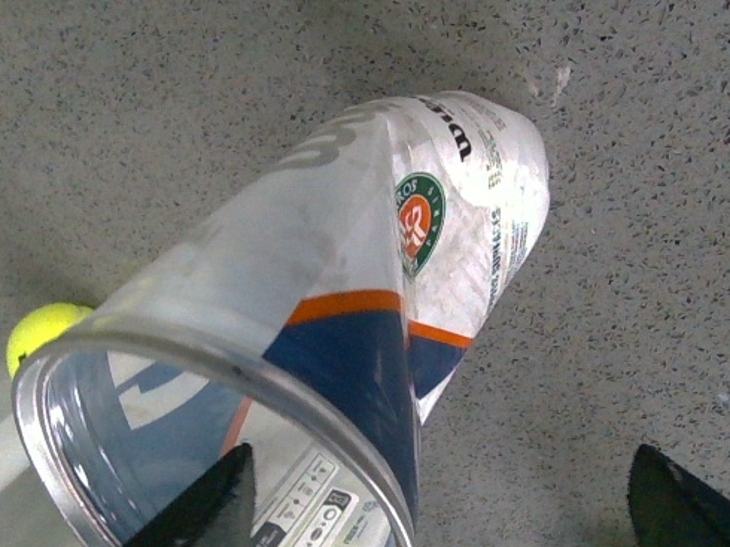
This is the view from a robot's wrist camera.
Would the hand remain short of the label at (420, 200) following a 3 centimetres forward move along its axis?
Yep.

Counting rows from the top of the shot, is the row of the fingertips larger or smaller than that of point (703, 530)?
Smaller.

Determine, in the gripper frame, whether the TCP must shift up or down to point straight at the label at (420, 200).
up

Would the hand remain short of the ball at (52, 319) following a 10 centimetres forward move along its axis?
Yep.

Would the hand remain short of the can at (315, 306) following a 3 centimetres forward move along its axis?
Nope.

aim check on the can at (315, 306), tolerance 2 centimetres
Nope.

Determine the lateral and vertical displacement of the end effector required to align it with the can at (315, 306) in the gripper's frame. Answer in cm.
left 2.0; up 2.6

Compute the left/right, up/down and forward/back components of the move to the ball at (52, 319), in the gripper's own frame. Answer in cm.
left 21.4; down 10.2; forward 25.1

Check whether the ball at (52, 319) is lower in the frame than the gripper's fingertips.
Nope.

